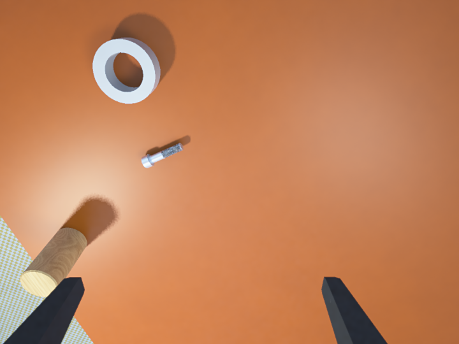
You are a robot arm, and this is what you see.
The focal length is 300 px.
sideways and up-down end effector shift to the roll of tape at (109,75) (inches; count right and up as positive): [-3.7, 1.3]
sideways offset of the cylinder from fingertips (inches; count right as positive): -6.6
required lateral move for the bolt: left
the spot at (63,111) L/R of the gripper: left
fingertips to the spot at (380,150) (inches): 10.3
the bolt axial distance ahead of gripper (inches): 7.9
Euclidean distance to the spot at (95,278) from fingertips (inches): 13.7
